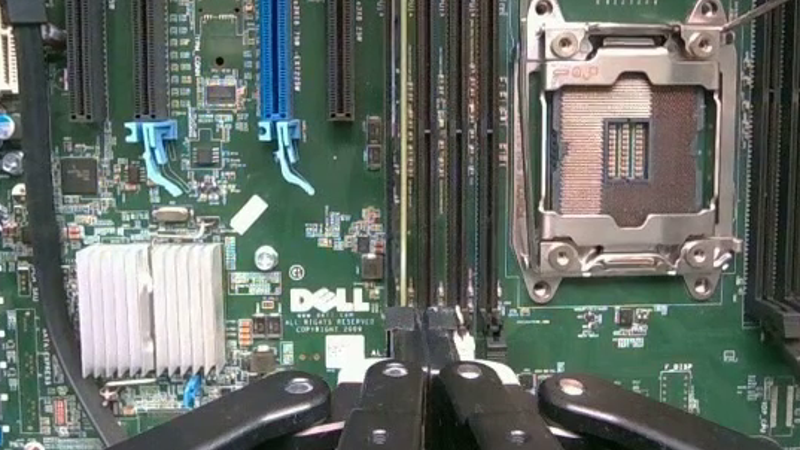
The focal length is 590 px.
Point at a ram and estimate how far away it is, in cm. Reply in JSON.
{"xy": [401, 66], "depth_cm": 19.1}
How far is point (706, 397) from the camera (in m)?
0.205
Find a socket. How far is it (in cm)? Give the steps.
Location: (632, 148)
Edges: (631, 276), (634, 21)
Apparent size = √((634 − 631)² + (276 − 21)²) = 255 px
Actual size ≈ 8.5 cm
Distance from the camera = focal length × actual size / apparent size = 590 × 8.5 / 255 = 19.7 cm
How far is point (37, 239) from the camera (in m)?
0.187
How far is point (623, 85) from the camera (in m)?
0.195
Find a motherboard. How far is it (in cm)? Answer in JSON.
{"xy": [230, 21], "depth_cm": 19.3}
